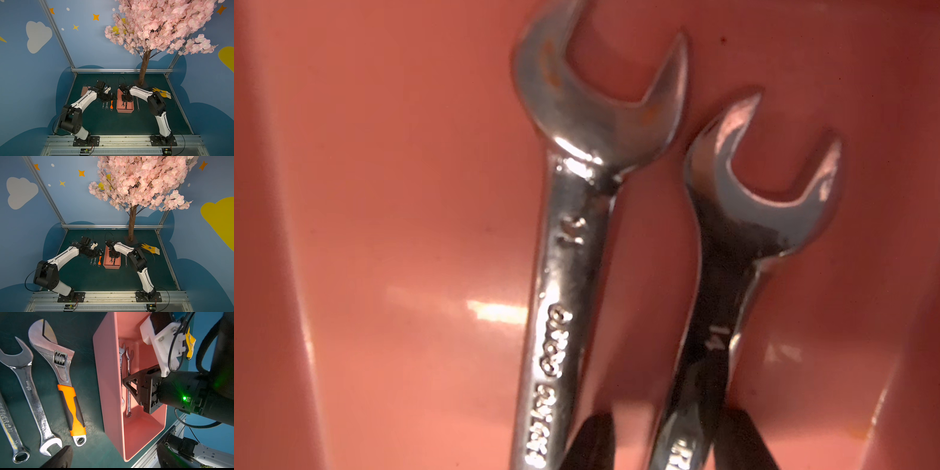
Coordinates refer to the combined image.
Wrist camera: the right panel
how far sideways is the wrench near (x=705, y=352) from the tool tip 1 cm right, approximately.
